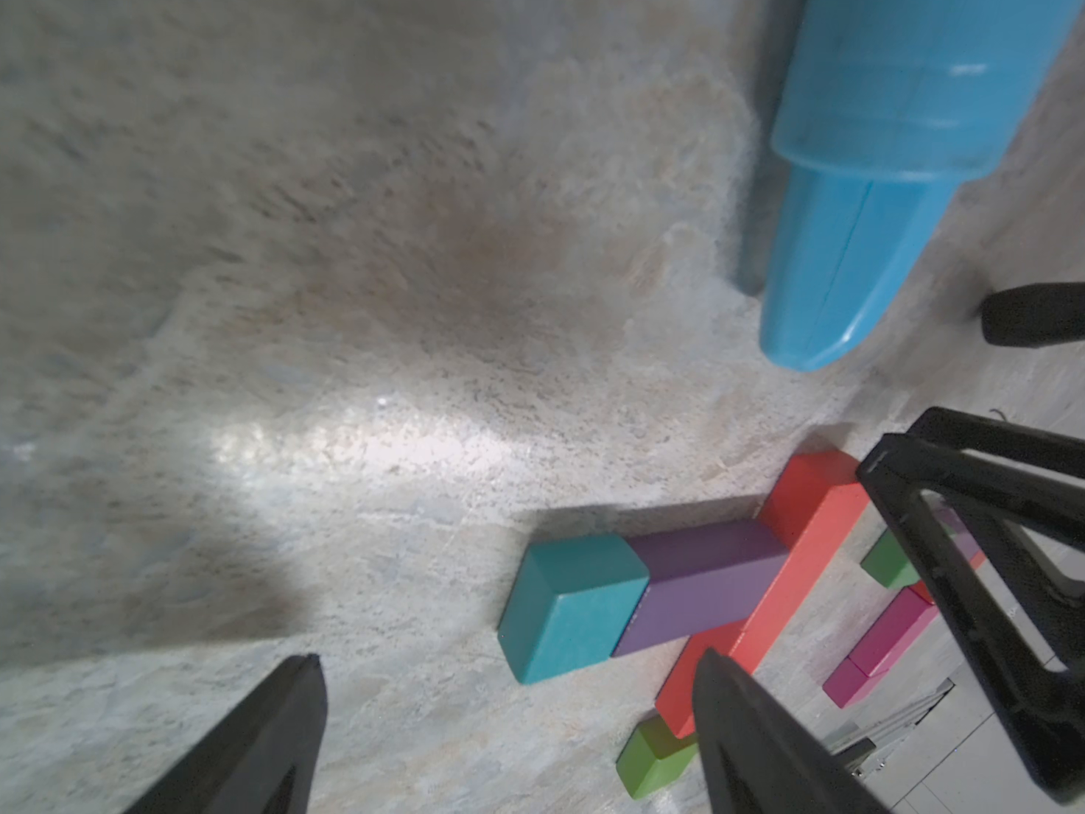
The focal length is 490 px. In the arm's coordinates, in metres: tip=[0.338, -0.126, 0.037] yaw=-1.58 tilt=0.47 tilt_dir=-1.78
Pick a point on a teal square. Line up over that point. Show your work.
Teal square: pixel (577, 602)
Spot straight below the gripper: (467, 574)
Offset right in the image ≈ 0.020 m
Offset up in the image ≈ -0.004 m
Image right, in the arm's axes = (cos(yaw), sin(yaw)) = (cos(-1.58), sin(-1.58)) = (-0.009, -1.000)
Image up, in the arm's axes = (-sin(yaw), cos(yaw)) = (1.000, -0.009)
Move = offset right · image right + offset up · image up = 0.020 · (-0.009, -1.000) + (-0.004) · (1.000, -0.009) = (-0.004, -0.020) m
Goal = tip + move = (0.338, -0.126) + (-0.004, -0.020) = (0.334, -0.146) m
Distance to move = √((-0.004)² + (-0.020)²) = 0.02040 m
Lined up before moving (within 0.02 m)? 0.02040 ≥ 0.02, so no
